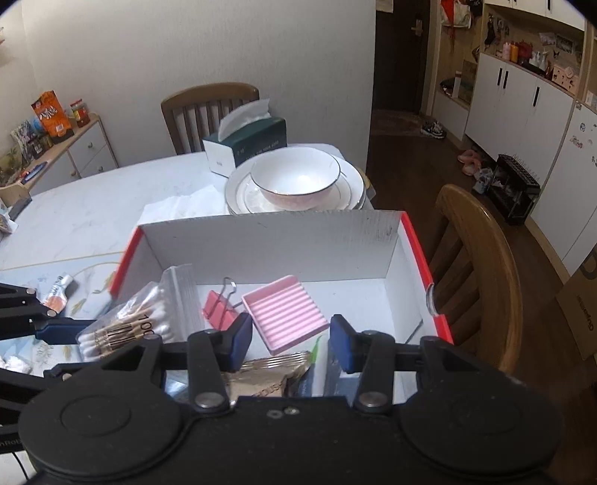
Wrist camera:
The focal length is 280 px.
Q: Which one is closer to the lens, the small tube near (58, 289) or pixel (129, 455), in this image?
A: pixel (129, 455)
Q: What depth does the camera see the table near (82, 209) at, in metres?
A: 0.488
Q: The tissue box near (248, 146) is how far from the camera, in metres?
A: 0.463
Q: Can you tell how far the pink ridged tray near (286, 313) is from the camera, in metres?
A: 0.155
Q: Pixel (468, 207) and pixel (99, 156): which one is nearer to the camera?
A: pixel (468, 207)
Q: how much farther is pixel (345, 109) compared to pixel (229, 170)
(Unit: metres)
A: 0.640
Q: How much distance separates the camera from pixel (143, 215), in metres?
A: 0.445
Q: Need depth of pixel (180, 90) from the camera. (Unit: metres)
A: 0.976
